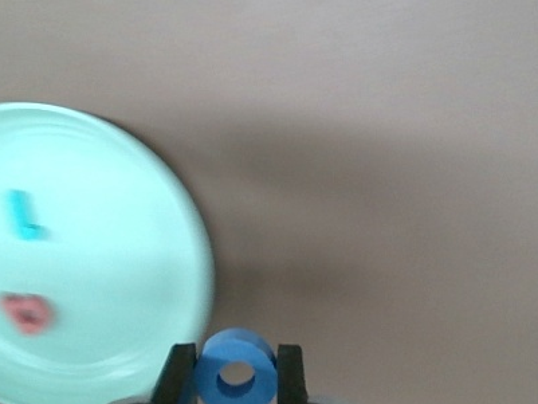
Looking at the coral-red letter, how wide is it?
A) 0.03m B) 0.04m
A) 0.03m
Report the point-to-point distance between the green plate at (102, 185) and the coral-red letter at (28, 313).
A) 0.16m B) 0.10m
B) 0.10m
